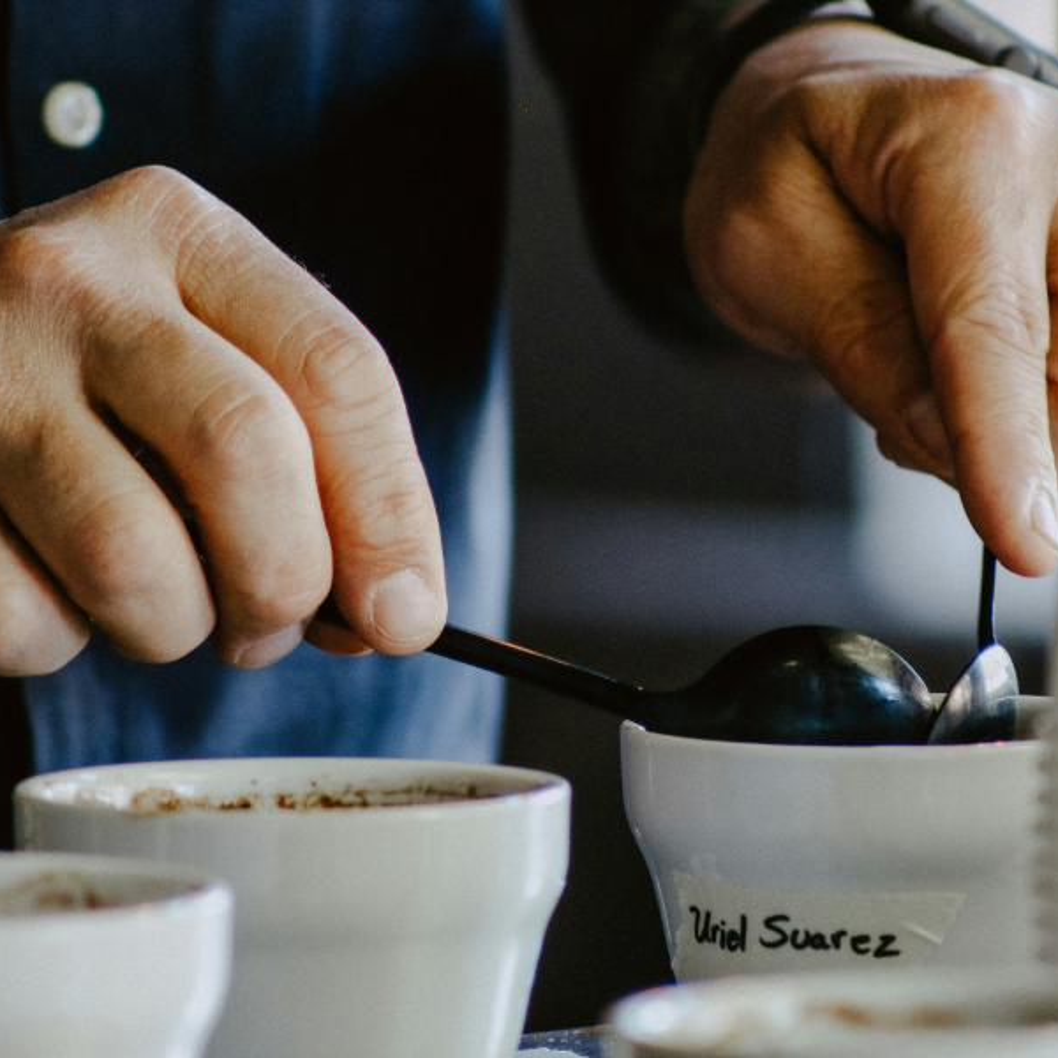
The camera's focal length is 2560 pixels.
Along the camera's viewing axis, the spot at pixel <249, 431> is 464 mm out.
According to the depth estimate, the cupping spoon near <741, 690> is 476 mm from the camera.
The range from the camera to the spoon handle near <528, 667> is 502 mm.
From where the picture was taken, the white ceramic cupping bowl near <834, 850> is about 434 mm away.
